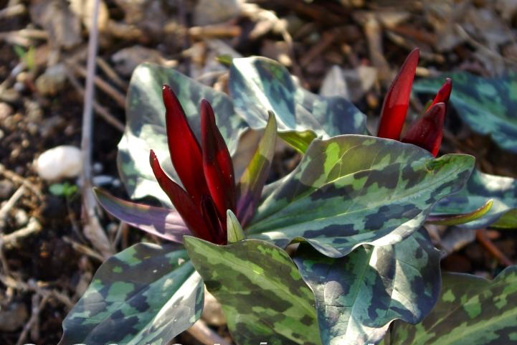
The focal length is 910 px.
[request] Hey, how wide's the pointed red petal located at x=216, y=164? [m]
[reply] 0.011 m
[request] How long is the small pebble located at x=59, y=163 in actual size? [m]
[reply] 0.025 m
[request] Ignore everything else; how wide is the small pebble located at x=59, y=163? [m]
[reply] 0.017 m
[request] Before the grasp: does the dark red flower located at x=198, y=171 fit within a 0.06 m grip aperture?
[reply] yep
